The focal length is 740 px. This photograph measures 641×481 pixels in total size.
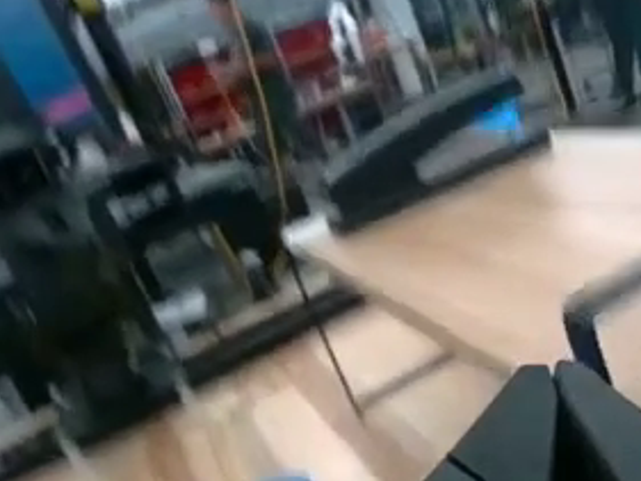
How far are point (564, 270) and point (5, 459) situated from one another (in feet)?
2.188

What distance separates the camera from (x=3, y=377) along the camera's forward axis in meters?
1.167

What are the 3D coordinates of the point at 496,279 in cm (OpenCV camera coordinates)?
(6.9, 1.5, 28.3)

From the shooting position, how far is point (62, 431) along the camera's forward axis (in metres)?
0.764

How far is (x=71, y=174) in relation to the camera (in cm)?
62.1

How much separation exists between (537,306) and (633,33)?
3660 millimetres

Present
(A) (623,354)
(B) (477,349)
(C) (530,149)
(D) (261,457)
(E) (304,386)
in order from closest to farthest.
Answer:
(A) (623,354)
(B) (477,349)
(C) (530,149)
(D) (261,457)
(E) (304,386)

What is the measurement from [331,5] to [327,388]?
3.206 meters

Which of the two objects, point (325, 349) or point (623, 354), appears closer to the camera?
point (623, 354)

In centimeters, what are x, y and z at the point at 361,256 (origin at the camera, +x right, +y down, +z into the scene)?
(2.4, 0.9, 41.5)

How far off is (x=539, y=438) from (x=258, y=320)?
813 millimetres

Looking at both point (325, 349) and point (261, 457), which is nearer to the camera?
point (261, 457)

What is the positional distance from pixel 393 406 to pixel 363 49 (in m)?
3.247

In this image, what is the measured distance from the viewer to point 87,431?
2.501 feet

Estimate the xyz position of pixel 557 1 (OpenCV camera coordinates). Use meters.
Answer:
(1.154, -1.177, 3.482)

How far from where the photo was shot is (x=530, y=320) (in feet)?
0.757

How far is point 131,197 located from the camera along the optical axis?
2.093ft

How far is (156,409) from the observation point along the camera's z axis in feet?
2.557

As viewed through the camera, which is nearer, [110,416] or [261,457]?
[261,457]

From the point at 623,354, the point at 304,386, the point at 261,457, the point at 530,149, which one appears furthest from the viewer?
the point at 304,386

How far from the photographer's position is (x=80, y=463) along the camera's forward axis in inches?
29.14

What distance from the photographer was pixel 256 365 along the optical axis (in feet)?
2.622

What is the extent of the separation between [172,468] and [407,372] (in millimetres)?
207
